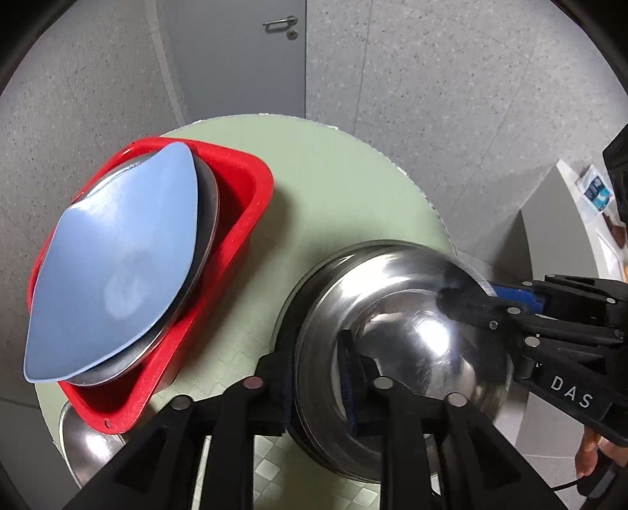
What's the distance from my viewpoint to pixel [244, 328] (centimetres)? approx. 20.0 centimetres
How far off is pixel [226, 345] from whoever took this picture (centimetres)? approx. 19.3 centimetres
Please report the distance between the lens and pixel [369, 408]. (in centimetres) approx. 6.9 centimetres
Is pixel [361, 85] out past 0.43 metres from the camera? yep
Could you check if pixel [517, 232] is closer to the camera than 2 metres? yep
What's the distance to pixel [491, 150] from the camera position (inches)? approx. 24.8 inches
